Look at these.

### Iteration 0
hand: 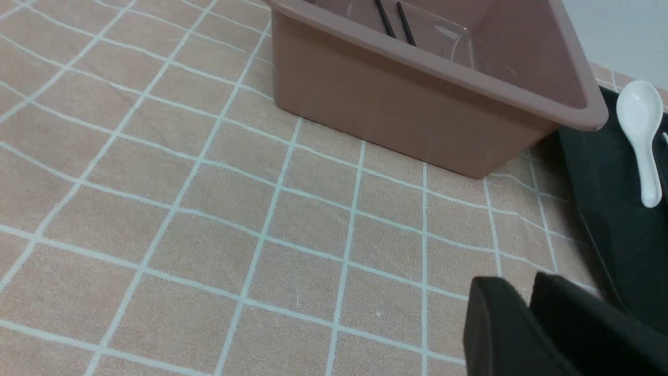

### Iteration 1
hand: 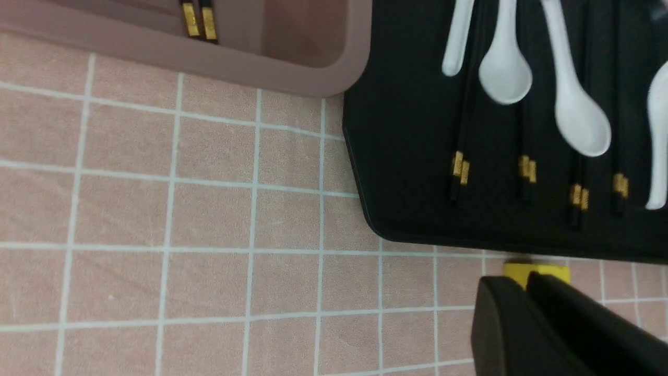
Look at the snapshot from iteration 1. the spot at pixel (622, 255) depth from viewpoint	43.9 centimetres

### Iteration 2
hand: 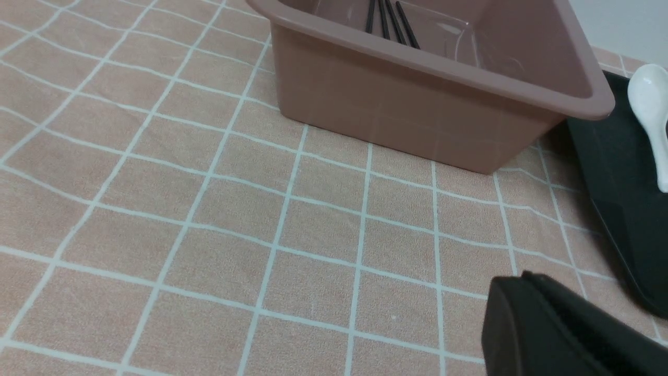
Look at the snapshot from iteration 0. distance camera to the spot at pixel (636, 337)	9.0 centimetres
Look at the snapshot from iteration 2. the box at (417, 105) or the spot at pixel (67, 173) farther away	The box at (417, 105)
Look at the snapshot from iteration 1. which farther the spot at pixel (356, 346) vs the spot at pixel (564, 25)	The spot at pixel (564, 25)
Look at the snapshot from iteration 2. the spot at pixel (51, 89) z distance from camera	28.4 centimetres
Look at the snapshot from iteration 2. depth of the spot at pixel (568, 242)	31.5 centimetres
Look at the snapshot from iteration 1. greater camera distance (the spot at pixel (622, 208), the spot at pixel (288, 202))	The spot at pixel (622, 208)
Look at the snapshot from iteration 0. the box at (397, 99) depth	28.5 centimetres
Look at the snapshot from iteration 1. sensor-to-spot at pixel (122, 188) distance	26.2 centimetres
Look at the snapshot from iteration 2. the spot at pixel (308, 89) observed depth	29.1 centimetres
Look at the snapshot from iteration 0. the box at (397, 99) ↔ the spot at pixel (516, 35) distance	18.5 centimetres
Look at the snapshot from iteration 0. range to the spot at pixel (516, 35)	40.5 centimetres
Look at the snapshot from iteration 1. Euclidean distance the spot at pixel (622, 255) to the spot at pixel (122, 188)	42.7 centimetres
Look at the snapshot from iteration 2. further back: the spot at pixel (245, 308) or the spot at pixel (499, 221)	The spot at pixel (499, 221)
